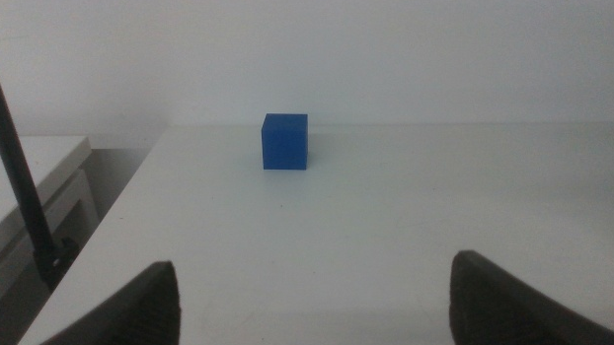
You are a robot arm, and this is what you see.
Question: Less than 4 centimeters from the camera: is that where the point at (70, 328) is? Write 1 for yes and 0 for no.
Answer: 0

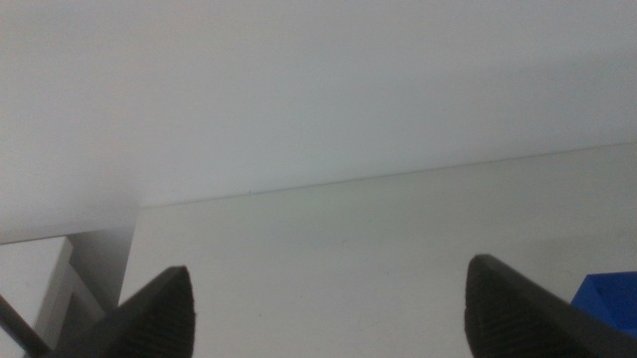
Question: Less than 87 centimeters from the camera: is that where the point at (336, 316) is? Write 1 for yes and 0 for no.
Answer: 1

